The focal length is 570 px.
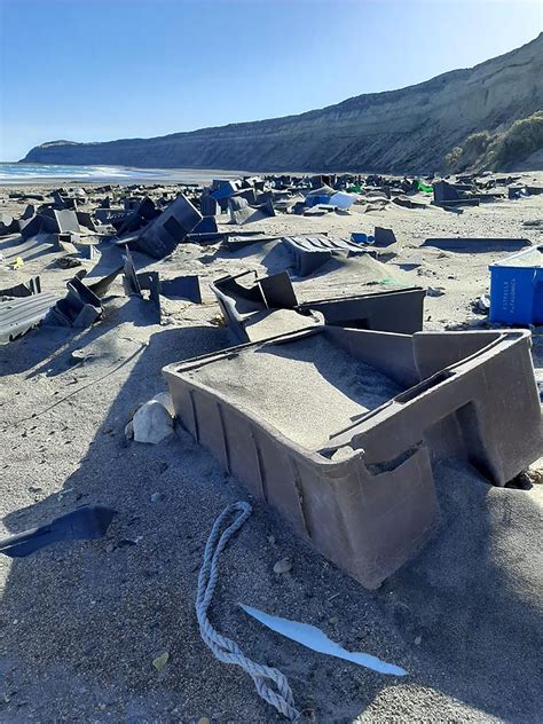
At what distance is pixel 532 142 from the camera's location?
29719 mm

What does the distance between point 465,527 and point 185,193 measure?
29650 millimetres

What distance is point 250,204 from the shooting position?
59.8ft

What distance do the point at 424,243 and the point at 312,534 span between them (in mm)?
9911

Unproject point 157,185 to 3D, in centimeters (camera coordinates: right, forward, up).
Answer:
(-884, 4425, 1373)

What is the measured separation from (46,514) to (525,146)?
32.9 metres

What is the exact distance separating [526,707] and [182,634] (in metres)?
1.25

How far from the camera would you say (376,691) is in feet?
6.39

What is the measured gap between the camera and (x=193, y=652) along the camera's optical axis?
2166 mm

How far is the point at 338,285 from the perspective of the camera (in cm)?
807

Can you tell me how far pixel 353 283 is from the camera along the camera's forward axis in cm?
813

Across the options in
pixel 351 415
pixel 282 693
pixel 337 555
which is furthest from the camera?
pixel 351 415

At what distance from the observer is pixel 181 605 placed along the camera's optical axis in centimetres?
239

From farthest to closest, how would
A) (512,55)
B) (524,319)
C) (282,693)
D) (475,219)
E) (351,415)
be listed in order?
(512,55) → (475,219) → (524,319) → (351,415) → (282,693)

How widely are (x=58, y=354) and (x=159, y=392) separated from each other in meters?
1.68

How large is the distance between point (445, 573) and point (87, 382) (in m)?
3.69

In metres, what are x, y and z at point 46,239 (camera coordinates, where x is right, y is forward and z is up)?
(-4.95, 12.54, 2.68)

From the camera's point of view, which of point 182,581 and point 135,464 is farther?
point 135,464

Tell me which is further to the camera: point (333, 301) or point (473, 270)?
point (473, 270)

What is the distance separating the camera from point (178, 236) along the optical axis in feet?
36.6

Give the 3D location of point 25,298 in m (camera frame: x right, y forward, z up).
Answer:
(-3.06, 7.11, 0.79)

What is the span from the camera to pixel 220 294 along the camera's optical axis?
5.27 m

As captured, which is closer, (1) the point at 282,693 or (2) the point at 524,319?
(1) the point at 282,693
